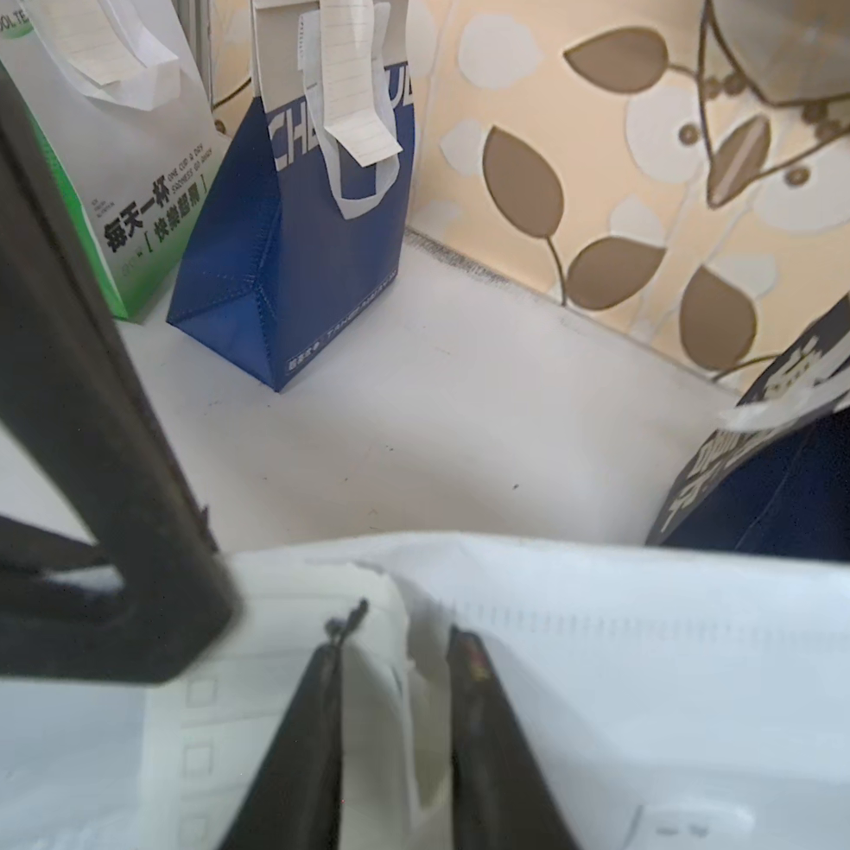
the receipt at (234, 692) lateral offset from jaws: Left: 3 cm.
